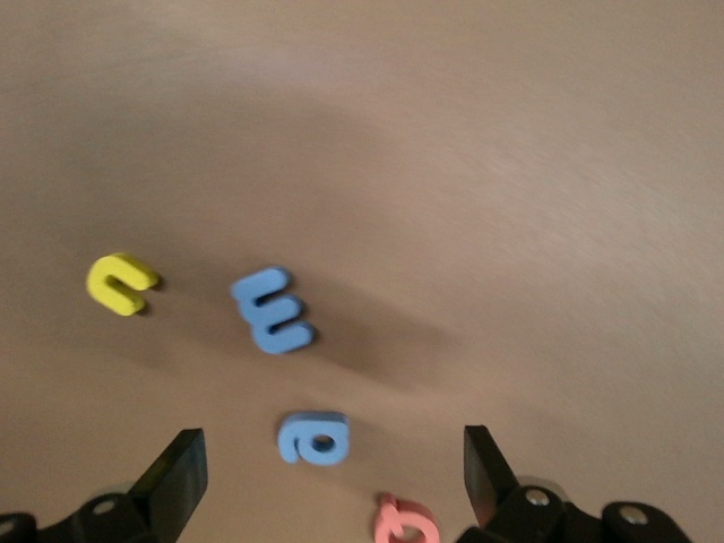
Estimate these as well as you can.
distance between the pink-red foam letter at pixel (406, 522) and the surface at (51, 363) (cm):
19
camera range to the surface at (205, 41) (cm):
17
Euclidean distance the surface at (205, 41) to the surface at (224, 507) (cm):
22
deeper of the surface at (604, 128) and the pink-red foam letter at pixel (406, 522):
pink-red foam letter at pixel (406, 522)
